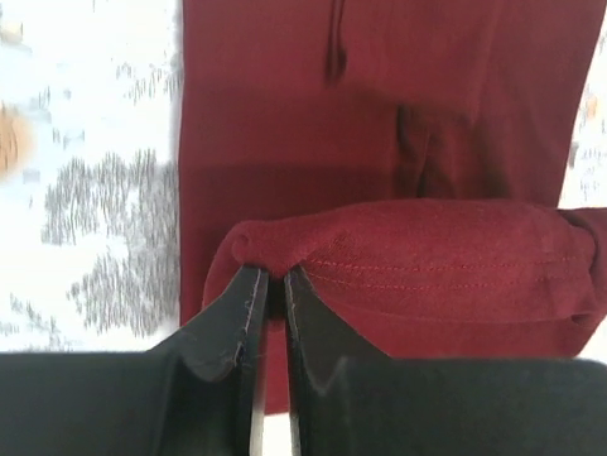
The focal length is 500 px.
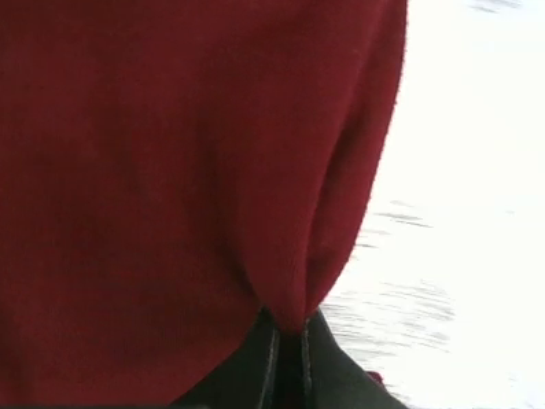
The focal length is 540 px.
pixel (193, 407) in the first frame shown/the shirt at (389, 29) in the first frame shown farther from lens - the shirt at (389, 29) in the first frame shown
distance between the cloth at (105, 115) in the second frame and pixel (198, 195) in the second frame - 3.2 cm
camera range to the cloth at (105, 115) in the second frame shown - 14.3 cm
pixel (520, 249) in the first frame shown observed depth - 18.7 cm
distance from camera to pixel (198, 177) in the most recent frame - 14.9 cm
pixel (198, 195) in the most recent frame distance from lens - 15.1 cm
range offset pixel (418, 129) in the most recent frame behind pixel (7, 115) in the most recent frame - 3.9 cm
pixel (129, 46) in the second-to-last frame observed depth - 18.3 cm
